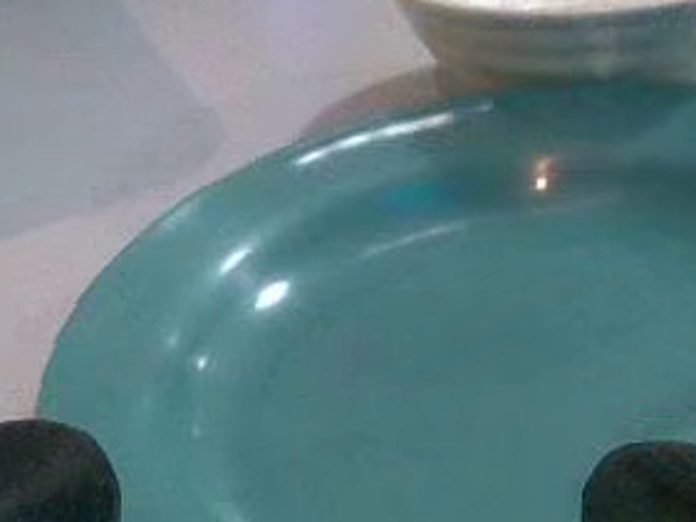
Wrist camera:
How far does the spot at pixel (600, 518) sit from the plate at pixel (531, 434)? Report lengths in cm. 13.1
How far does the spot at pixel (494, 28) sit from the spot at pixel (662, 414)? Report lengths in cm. 13.3
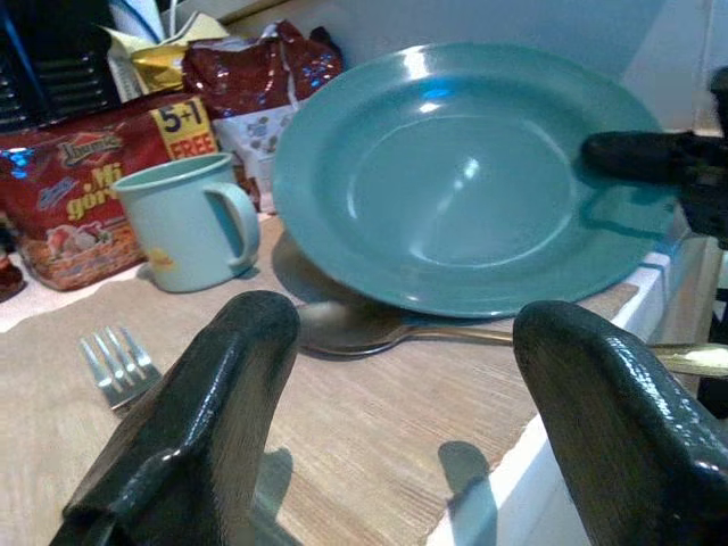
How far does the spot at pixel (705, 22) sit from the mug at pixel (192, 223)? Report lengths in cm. 35.0
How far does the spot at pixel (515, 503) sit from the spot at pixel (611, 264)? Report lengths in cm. 13.4
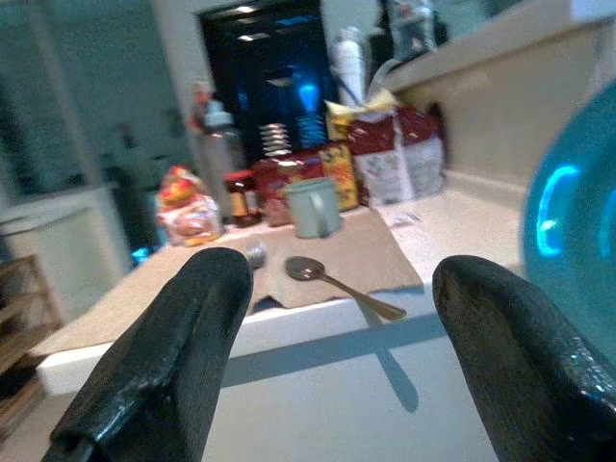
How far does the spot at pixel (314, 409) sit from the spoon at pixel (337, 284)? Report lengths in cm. 13.7
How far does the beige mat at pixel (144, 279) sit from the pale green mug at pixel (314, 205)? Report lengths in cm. 27.2
